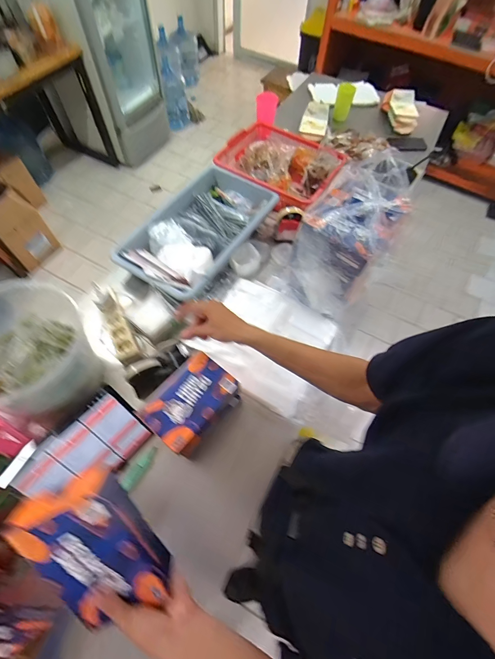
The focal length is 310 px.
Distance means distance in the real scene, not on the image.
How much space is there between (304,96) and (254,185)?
101.6 cm

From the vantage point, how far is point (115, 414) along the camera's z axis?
2.229 feet

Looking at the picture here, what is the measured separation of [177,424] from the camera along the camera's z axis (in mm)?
585

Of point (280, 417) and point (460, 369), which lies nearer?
point (460, 369)

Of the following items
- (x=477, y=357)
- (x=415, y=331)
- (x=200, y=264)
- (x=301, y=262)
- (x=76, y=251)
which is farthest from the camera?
(x=76, y=251)

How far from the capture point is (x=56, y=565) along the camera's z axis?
36.3cm

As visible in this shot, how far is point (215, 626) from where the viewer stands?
387mm

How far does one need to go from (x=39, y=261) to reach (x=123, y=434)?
6.075 feet

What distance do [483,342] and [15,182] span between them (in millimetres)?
2851

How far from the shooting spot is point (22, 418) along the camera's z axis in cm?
70.1

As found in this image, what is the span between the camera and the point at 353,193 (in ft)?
2.448

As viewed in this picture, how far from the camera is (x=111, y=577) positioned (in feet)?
1.234

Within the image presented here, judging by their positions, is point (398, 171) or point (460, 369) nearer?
point (460, 369)

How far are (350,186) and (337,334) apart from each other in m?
0.382

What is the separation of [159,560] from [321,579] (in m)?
0.206

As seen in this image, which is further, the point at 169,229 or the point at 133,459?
the point at 169,229

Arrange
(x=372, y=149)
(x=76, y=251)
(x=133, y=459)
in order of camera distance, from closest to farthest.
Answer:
(x=133, y=459) → (x=372, y=149) → (x=76, y=251)

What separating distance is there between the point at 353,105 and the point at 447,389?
5.605 ft

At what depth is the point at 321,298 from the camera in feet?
2.750

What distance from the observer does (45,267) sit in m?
2.055

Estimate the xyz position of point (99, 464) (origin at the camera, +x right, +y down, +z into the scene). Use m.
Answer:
(-0.311, 0.285, 0.658)

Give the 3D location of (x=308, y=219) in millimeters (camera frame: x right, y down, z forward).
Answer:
(140, -254, 719)

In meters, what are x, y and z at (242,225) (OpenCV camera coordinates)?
(-0.015, -0.332, 0.999)
